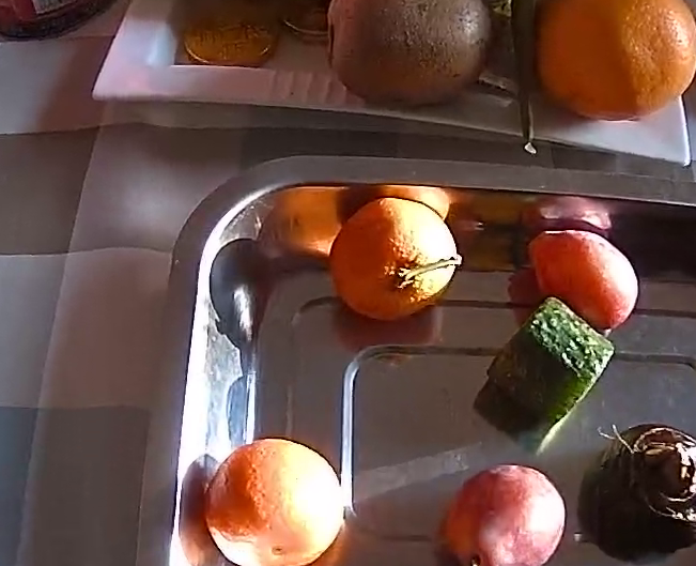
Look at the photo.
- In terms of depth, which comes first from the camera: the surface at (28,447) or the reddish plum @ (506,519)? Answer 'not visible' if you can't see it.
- The reddish plum @ (506,519) sits closer.
